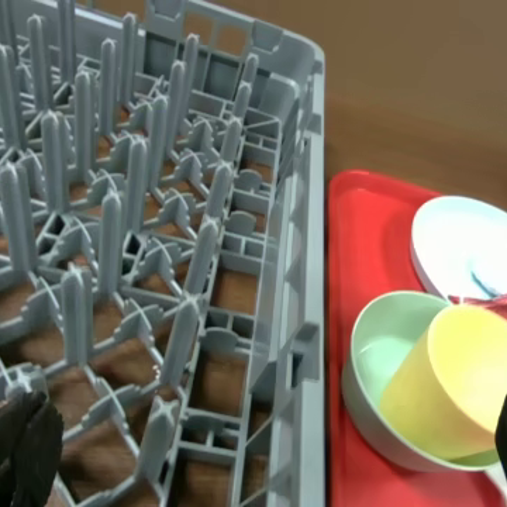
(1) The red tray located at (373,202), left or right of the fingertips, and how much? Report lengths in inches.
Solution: Roughly 3.7 in right for the red tray located at (373,202).
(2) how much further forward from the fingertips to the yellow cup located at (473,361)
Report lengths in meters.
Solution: That'd be 0.126 m.
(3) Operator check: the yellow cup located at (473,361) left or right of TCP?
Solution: Right, that's it.
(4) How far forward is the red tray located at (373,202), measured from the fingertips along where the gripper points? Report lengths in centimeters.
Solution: Roughly 36.7 cm ahead of the tips.
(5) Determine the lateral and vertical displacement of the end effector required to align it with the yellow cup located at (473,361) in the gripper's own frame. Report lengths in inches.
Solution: To center the yellow cup located at (473,361) on the tool axis, the gripper moves 4.2 in right and 3.5 in down.
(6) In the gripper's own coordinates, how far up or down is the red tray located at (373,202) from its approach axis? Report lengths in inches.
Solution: The TCP, moving up or down in the gripper frame to center on the red tray located at (373,202), needs to go 3.3 in down.
